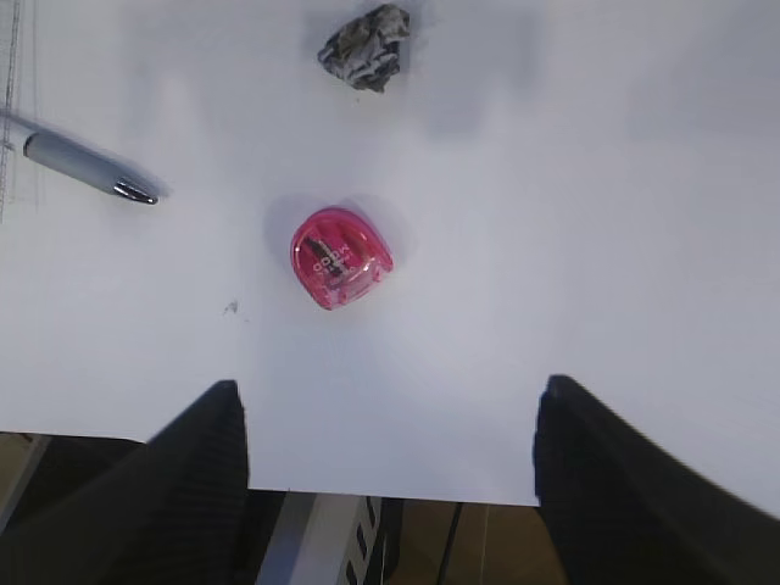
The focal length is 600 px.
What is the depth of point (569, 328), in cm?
27.0
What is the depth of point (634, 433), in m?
0.094
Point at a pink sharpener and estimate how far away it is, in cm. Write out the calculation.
Position in the image: (339, 256)
Endpoints: (308, 220), (366, 292)
Size in pixels = sqrt((366 - 308)**2 + (292 - 220)**2) = 92 px
True size ~ 4.0 cm
Distance from the camera = focal length * true size / size in pixels = 600 * 4.0 / 92 = 26.1 cm
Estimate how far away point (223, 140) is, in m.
0.255
